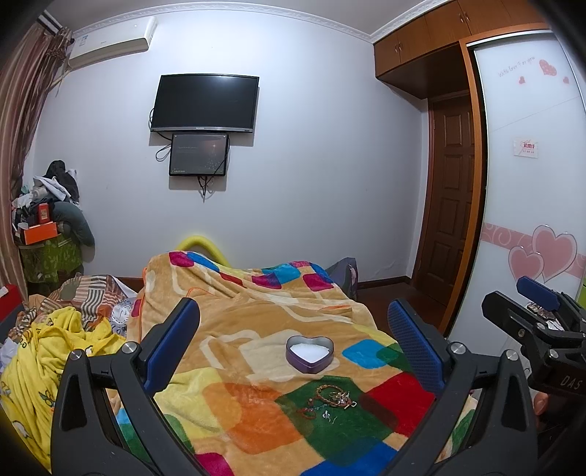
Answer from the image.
Give a pixel on any jewelry, and its distance along the optical axis in mm. Not visible? Then just say null. x=332, y=397, 308 millimetres
Give a pixel on the heart-shaped tin, and its distance along the optical axis in mm. Not visible? Then just say null. x=310, y=354, 415 millimetres
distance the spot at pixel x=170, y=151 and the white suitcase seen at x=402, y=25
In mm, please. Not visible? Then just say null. null
I'd like to know which is nearer the camera: the spot at pixel x=478, y=186 or the spot at pixel x=335, y=122. spot at pixel x=478, y=186
Please tell me the depth of the spot at pixel x=413, y=392 as seen from the camera. In mm, please. 292
